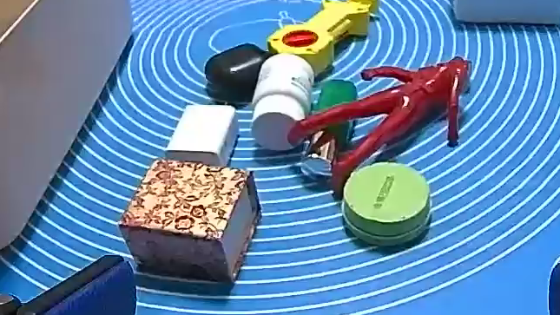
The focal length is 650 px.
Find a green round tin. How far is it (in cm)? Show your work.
Pixel: (387, 204)
Opposite edges: (341, 205), (431, 205)
Apparent size = 431 − 341 = 90 px
Real size ≈ 4.8 cm
Depth = focal length × real size / apparent size = 650 × 4.8 / 90 = 34.7 cm
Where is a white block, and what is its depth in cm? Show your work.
Pixel: (202, 136)
Opposite edges: (174, 128), (237, 138)
Apparent size = √((237 − 174)² + (138 − 128)²) = 64 px
Real size ≈ 4.1 cm
Depth = focal length × real size / apparent size = 650 × 4.1 / 64 = 41.6 cm
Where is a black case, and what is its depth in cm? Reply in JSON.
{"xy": [237, 69], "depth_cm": 45.0}
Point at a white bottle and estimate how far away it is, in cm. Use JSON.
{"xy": [283, 100], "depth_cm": 40.0}
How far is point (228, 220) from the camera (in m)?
0.317
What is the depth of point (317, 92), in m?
0.455
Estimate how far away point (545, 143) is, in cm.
40.6
